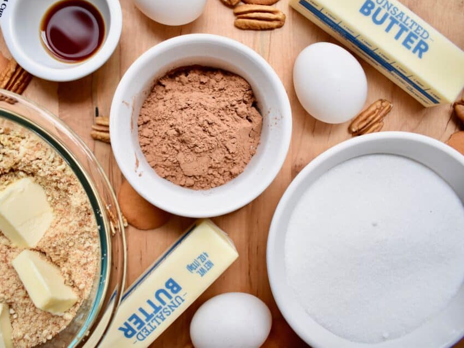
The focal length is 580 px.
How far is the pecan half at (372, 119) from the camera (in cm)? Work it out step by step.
Edges: (352, 136), (391, 102)
True size ≈ 3.7 cm
Size in the image = √((391 - 352)² + (136 - 102)²) = 52 px
Depth = focal length · true size / size in the image = 580 · 3.7 / 52 = 41.3 cm
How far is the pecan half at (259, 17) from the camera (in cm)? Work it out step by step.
Edges: (234, 16), (286, 18)
True size ≈ 3.7 cm
Size in the image = √((286 - 234)² + (18 - 16)²) = 52 px
Depth = focal length · true size / size in the image = 580 · 3.7 / 52 = 41.3 cm
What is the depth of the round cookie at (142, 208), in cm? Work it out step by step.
Edges: (120, 186), (166, 223)
True size ≈ 4.2 cm
Size in the image = √((166 - 120)² + (223 - 186)²) = 59 px
Depth = focal length · true size / size in the image = 580 · 4.2 / 59 = 41.3 cm
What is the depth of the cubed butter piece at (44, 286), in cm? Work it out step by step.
Edges: (22, 251), (64, 313)
True size ≈ 4.4 cm
Size in the image = √((64 - 22)² + (313 - 251)²) = 75 px
Depth = focal length · true size / size in the image = 580 · 4.4 / 75 = 34.0 cm
